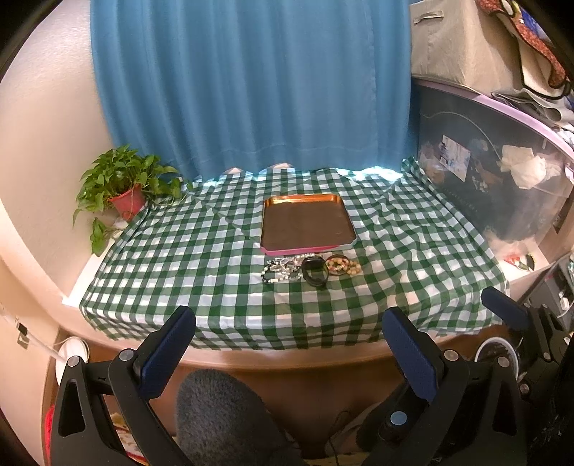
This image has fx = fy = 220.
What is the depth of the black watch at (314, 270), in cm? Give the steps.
Real size: about 7.5 cm
Opposite edges: (310, 256), (320, 287)
Size in pixels = sqrt((320 - 310)^2 + (287 - 256)^2) = 33 px
Distance from the camera = focal length * real size / size in pixels = 220 * 7.5 / 33 = 50.0 cm
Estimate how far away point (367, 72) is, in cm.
55.6
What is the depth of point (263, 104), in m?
0.703
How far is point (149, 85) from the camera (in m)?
0.553
